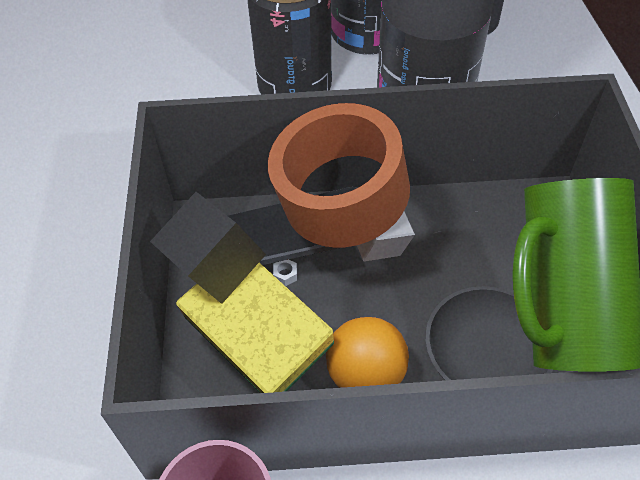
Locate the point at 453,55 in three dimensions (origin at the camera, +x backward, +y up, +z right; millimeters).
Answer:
(-561, 145, 105)

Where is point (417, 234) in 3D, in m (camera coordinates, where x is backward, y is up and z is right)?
(-0.628, 0.005, 0.086)

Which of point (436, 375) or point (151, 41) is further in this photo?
point (151, 41)

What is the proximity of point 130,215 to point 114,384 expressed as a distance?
0.127 m

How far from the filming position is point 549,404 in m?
0.444

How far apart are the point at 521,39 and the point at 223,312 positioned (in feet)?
1.596

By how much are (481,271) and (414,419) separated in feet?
0.632

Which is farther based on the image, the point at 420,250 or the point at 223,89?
the point at 223,89

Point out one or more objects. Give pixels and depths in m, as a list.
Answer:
- nut [283,266]: 0.605 m
- block [208,247]: 0.470 m

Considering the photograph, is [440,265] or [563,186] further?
[440,265]

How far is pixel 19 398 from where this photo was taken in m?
0.548

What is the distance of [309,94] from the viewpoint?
0.566m

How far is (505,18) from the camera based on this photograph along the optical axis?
80.5 centimetres

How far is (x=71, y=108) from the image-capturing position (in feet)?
2.409

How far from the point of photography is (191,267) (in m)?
0.468

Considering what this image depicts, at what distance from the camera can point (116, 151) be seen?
69.8 centimetres

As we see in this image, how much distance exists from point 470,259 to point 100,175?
35.3 cm

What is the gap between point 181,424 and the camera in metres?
0.432
